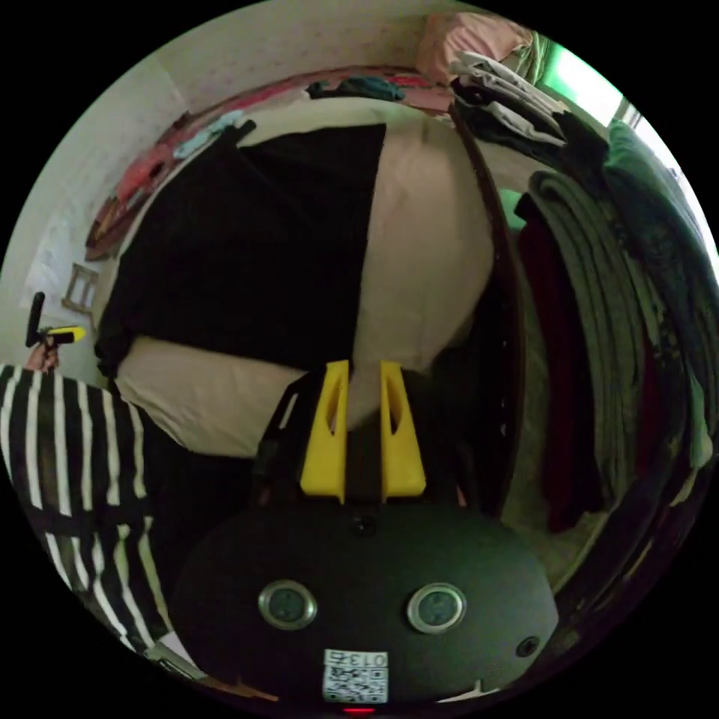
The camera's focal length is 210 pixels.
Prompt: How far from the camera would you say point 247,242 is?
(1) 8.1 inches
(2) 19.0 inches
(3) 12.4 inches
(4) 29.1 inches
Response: 3

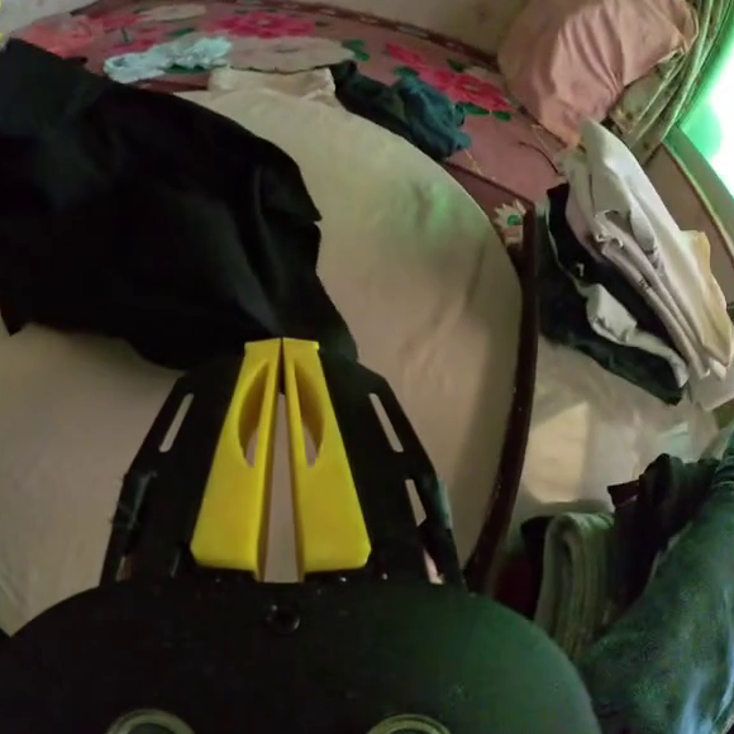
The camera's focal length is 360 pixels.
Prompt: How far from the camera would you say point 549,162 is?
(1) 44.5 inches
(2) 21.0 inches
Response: 1

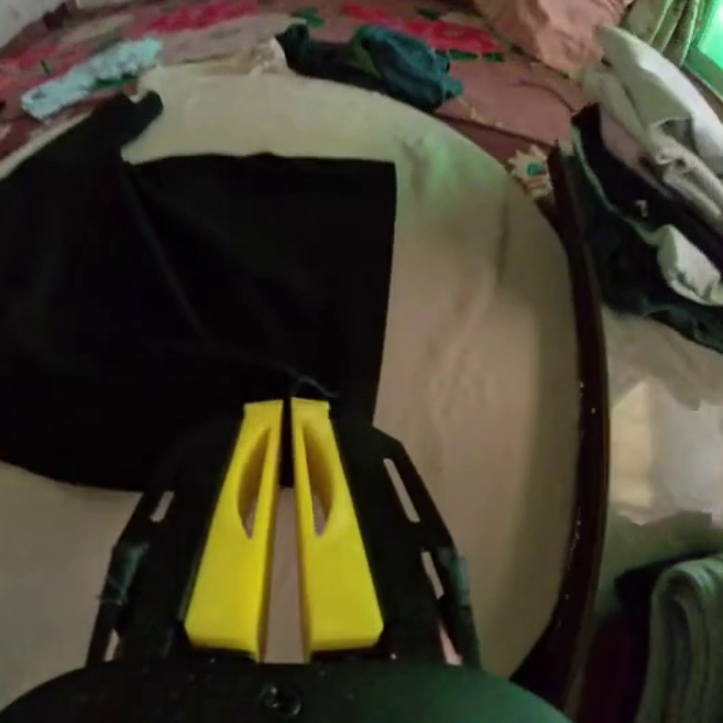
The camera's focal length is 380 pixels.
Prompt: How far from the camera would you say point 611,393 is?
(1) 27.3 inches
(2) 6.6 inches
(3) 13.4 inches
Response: 3

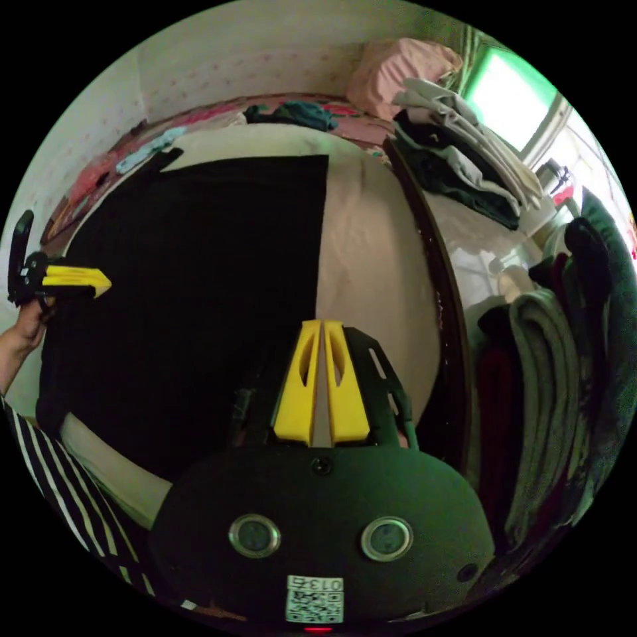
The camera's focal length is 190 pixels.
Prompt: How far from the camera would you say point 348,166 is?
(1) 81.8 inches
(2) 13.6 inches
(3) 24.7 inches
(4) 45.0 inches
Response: 2

